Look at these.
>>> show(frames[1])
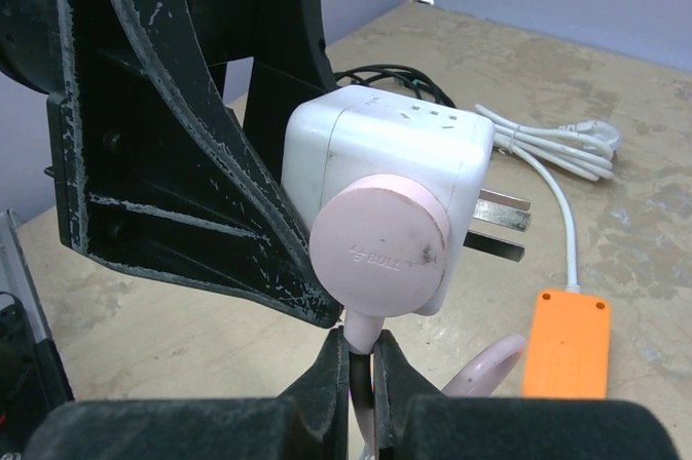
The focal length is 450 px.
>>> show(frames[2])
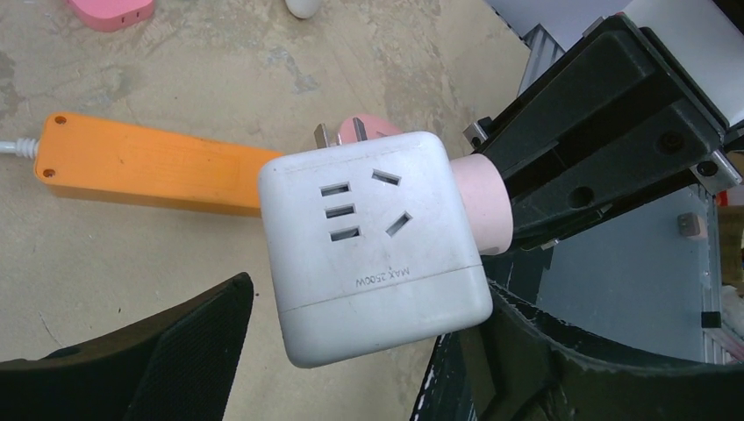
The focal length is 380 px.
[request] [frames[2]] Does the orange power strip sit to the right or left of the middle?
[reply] left
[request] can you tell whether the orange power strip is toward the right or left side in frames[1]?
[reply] right
